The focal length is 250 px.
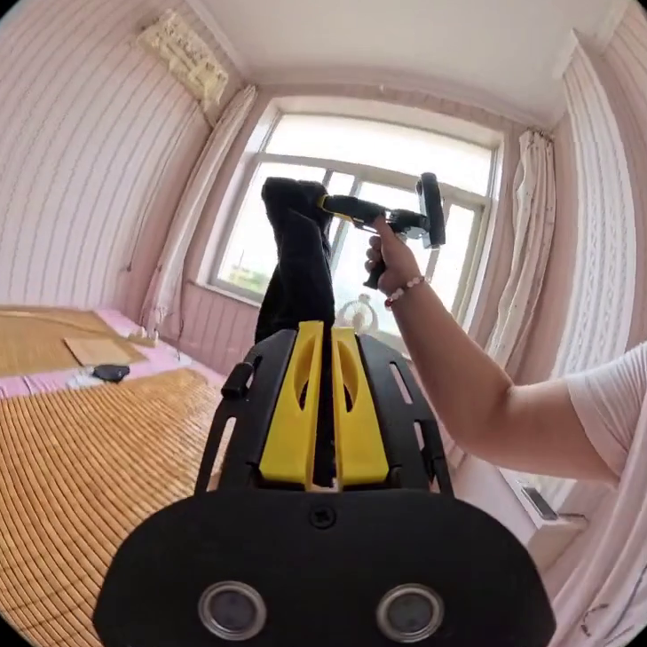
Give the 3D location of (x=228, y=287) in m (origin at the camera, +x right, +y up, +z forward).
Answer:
(-0.887, 0.329, 2.229)

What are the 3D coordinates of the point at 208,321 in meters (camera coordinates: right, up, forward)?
(-1.024, 0.015, 2.090)

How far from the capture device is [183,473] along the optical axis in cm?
62.1

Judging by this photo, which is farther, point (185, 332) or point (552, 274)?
point (185, 332)

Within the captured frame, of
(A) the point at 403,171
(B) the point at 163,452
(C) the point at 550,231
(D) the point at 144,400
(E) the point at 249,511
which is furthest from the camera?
(A) the point at 403,171

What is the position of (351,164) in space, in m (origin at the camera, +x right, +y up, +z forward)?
(0.247, 1.490, 2.064)

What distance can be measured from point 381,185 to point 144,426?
7.812 feet

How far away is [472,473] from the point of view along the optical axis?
1143 millimetres

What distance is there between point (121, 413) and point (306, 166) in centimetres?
244.0

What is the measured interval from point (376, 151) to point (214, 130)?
168.5cm

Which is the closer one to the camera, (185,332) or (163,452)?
(163,452)

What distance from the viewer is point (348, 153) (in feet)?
6.87

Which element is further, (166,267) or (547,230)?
(166,267)

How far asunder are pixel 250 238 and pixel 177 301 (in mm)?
921

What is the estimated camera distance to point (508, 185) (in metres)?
1.50

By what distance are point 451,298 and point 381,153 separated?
59.28 inches

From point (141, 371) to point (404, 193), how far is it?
7.643 ft

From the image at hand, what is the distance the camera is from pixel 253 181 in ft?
7.45

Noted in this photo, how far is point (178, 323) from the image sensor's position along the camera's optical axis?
213.6 cm

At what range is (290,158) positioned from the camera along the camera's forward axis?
2193 mm

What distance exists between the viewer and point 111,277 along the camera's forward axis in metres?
1.69

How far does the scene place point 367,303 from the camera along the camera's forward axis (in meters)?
1.79

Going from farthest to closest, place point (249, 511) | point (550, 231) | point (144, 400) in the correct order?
point (550, 231), point (144, 400), point (249, 511)
